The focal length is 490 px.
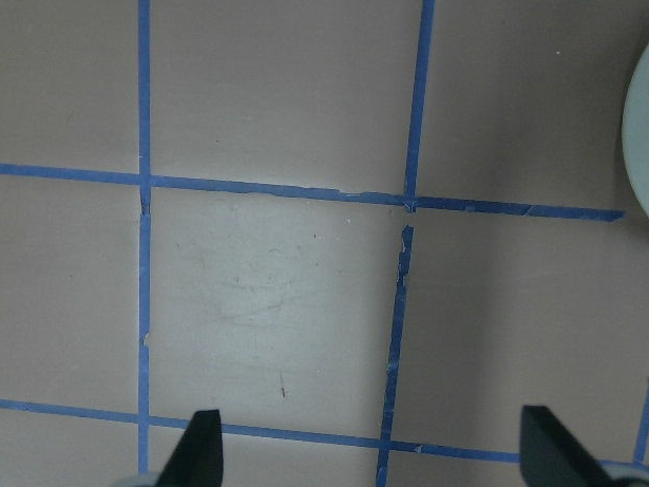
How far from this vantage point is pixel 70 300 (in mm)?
474

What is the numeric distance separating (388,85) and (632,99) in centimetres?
19.4

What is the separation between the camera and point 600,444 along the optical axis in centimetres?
46.1

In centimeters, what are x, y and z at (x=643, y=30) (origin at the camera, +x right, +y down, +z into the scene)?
(25.9, -17.3, 39.0)

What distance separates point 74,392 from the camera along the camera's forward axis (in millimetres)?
493

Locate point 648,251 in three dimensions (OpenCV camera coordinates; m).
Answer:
(0.285, 0.007, 0.424)

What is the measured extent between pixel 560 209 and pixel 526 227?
33mm

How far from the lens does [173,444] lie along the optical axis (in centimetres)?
49.7

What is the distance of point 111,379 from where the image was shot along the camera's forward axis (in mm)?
487

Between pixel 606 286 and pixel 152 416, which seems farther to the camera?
pixel 152 416

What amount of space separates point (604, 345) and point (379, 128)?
11.22 inches

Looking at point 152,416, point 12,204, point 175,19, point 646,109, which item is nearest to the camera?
point 646,109

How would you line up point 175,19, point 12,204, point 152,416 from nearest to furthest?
point 175,19
point 12,204
point 152,416

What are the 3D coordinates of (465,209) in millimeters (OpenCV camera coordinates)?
(125, -30, 429)

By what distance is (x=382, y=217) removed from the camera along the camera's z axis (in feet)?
1.430

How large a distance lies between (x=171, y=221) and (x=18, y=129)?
160mm

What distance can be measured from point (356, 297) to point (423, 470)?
0.190 meters

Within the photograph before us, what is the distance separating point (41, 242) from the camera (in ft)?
1.524

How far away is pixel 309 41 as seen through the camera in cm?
41.1

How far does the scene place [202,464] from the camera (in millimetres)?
124

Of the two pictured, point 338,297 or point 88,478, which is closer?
point 338,297

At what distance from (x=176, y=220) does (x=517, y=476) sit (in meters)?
0.411

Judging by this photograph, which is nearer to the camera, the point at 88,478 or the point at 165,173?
the point at 165,173
